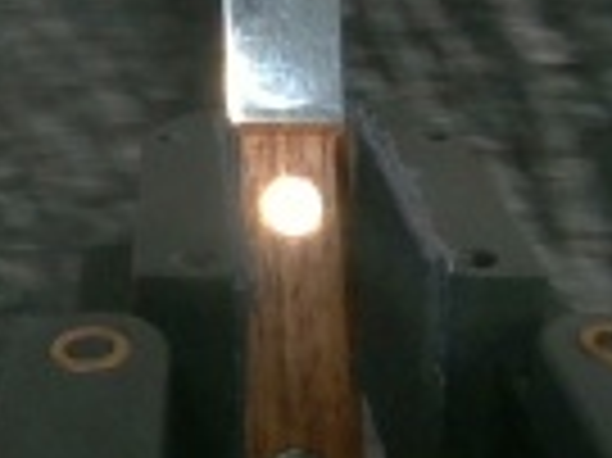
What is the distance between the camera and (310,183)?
95mm

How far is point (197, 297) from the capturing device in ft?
0.245

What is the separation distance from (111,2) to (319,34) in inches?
1.96

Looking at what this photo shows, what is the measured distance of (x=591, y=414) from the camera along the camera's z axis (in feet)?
0.215

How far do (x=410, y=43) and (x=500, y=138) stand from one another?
0.018m

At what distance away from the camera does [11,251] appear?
13.3cm

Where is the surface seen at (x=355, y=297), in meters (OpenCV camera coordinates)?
(0.004, 0.006, 0.094)

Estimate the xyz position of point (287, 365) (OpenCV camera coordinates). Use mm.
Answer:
(-2, 12, 92)

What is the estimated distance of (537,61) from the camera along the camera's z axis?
0.460ft

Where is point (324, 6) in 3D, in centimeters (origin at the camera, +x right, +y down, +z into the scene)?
(0.2, -2.2, 9.8)

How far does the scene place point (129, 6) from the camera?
0.447 ft

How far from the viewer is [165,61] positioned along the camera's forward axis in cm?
13.7

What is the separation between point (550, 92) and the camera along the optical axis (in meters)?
0.140

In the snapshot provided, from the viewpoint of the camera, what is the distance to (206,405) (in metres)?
0.075
